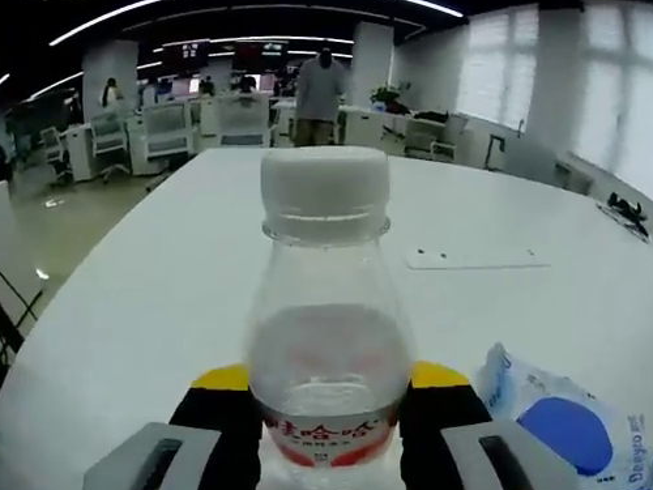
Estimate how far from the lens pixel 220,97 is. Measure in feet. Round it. 7
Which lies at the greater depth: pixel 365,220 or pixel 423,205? pixel 423,205
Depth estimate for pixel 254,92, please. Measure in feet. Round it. 7
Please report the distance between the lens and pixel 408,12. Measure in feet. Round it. 12
